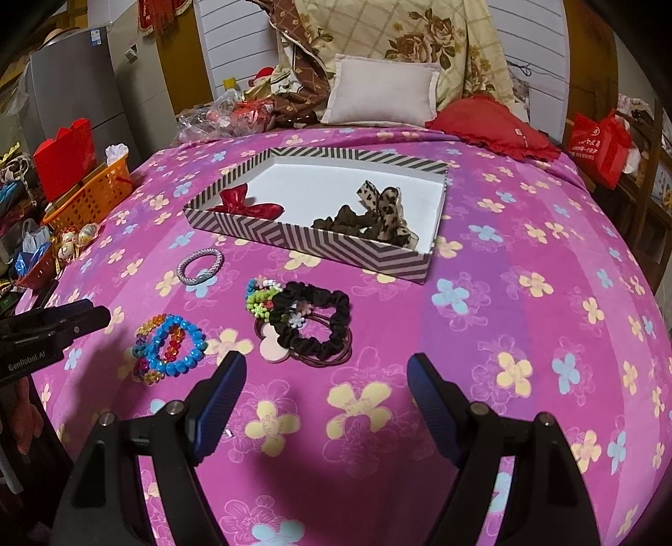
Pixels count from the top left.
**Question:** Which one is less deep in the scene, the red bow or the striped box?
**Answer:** striped box

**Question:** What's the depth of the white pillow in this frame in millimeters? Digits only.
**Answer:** 703

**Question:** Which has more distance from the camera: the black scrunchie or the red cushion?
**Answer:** red cushion

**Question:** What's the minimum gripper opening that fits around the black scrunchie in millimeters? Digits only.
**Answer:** 59

